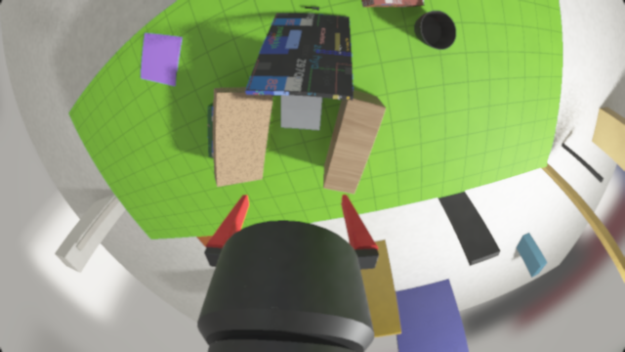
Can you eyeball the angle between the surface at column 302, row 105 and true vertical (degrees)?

about 90 degrees

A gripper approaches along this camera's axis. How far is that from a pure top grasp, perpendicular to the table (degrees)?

about 35 degrees

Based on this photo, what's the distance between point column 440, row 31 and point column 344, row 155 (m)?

about 0.263 metres

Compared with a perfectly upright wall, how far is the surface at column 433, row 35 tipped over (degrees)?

about 89 degrees

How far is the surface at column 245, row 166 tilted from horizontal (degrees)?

about 35 degrees

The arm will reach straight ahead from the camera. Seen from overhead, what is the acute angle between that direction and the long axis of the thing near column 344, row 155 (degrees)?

about 6 degrees

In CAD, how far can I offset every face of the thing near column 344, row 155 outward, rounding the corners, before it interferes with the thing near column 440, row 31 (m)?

about 0.114 metres

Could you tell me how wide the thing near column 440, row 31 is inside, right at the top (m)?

about 0.058 metres

